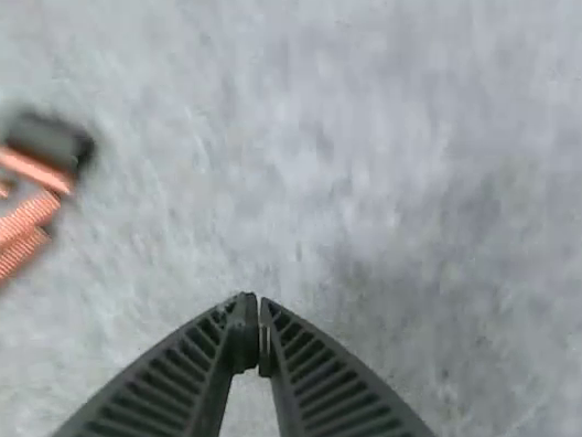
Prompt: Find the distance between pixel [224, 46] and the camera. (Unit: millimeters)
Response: Approximately 238 mm.

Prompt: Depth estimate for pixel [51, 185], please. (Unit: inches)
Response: About 8.1 in.

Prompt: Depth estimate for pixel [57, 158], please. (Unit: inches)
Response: Somewhere near 8.4 in.

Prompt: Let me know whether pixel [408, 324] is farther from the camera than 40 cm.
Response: nope

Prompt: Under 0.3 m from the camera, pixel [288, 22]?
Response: yep

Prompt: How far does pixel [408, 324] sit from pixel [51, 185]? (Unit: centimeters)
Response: Somewhere around 15.5 cm.

